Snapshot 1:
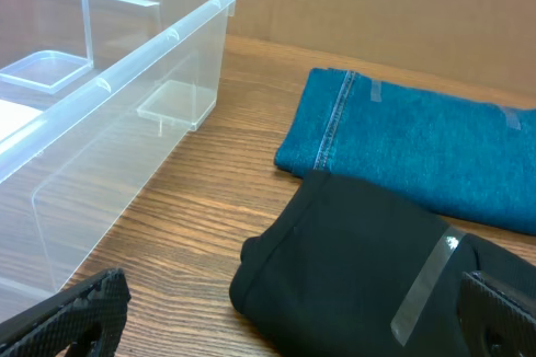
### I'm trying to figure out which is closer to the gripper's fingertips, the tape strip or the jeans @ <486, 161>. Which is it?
the tape strip

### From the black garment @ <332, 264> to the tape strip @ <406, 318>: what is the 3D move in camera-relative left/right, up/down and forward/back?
42 mm right; 27 mm down; 22 mm back

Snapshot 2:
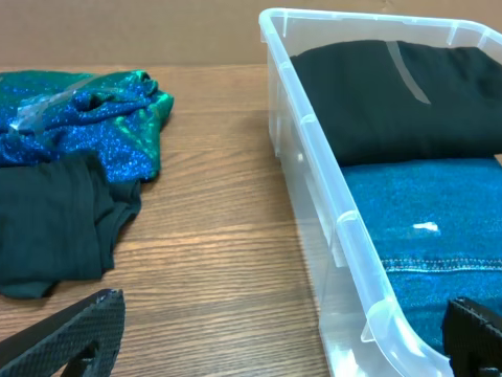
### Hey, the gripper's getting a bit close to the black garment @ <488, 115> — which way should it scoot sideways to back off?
left

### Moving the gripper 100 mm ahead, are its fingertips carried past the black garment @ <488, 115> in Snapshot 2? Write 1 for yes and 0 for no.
0

